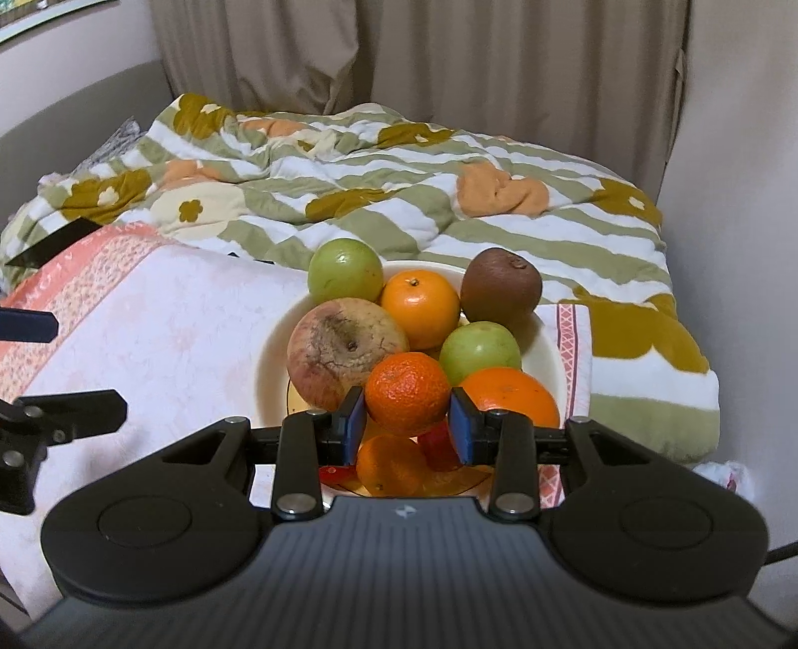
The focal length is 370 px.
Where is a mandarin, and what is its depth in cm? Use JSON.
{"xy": [408, 392], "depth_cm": 13.1}
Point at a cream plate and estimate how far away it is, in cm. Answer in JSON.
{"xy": [270, 360], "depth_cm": 23.6}
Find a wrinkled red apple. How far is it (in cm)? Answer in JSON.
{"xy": [344, 350], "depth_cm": 19.8}
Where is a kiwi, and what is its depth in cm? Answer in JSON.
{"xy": [500, 286], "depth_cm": 22.9}
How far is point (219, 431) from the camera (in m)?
0.08
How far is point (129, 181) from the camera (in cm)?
86.0
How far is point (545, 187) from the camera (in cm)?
78.4
